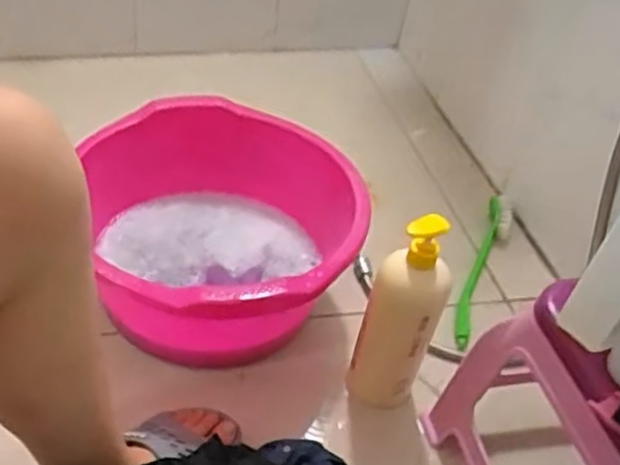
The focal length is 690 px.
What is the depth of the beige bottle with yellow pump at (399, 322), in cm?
81.0
